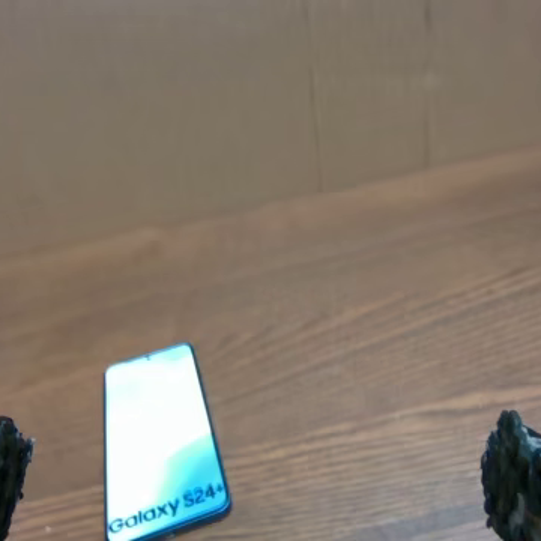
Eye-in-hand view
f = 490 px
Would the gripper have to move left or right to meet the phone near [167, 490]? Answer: left
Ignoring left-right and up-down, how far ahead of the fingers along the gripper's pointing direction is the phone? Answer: approx. 139 mm
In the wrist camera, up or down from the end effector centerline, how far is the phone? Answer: 181 mm down
